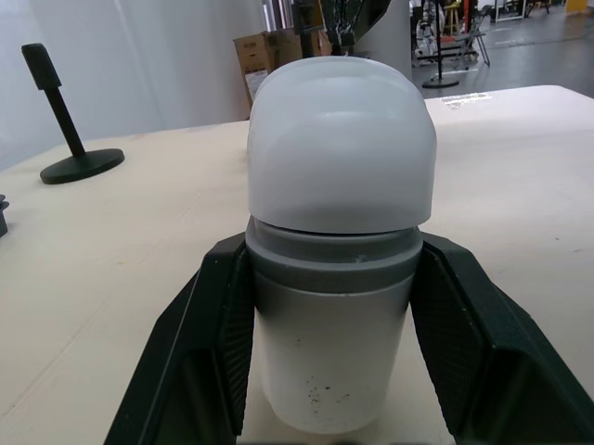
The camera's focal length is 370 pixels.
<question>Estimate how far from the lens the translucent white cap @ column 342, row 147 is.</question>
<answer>Approx. 6.8 cm.</answer>
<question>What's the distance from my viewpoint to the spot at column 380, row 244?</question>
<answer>Approx. 7.2 cm.</answer>
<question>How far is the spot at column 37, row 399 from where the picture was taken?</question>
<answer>Approx. 15.3 cm.</answer>
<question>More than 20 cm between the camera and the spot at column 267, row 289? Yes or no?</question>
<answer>No.</answer>
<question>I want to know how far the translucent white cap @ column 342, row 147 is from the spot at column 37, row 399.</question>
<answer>Approx. 17.2 cm.</answer>
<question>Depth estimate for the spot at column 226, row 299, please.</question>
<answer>Approx. 6.7 cm.</answer>
